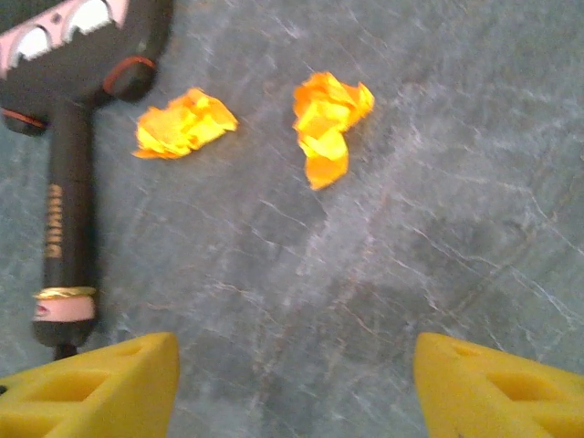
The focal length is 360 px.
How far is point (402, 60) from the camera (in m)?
0.153
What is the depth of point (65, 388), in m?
0.067
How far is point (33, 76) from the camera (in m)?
0.222
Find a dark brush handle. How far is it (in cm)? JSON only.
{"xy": [64, 318], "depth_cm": 18.5}
